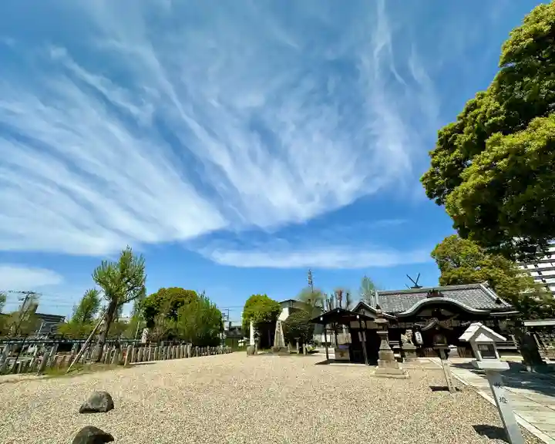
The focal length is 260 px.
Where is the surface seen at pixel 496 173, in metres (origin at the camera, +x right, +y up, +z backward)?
(5.26, 1.18, -6.30)

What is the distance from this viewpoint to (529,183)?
6.07m

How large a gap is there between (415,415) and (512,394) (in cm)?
345

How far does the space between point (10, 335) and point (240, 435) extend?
3215 centimetres

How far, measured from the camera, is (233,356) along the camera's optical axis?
24.2 metres

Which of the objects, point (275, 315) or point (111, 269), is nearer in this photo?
point (111, 269)

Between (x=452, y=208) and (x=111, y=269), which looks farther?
(x=111, y=269)

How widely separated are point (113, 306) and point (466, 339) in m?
17.5

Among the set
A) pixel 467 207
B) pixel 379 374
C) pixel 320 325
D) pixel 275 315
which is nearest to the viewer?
pixel 467 207

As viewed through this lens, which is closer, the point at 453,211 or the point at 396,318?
the point at 453,211

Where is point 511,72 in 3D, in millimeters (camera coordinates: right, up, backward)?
(5869, 3761, -6559)

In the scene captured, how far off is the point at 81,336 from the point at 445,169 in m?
34.1

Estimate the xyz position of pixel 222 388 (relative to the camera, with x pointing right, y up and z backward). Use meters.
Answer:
(-1.76, -5.34, -8.37)

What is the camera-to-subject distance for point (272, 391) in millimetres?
7828

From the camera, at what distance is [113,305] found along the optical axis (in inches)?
619

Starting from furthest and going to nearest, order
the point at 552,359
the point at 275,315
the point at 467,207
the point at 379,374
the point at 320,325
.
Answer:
1. the point at 320,325
2. the point at 275,315
3. the point at 552,359
4. the point at 379,374
5. the point at 467,207

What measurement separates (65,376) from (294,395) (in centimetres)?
1043

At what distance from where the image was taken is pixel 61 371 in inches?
472

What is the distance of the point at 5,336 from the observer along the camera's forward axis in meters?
23.5

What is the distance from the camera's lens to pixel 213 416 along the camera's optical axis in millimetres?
5500

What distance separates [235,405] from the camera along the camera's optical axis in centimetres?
632

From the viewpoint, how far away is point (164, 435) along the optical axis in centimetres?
450

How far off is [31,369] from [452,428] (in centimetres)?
1677
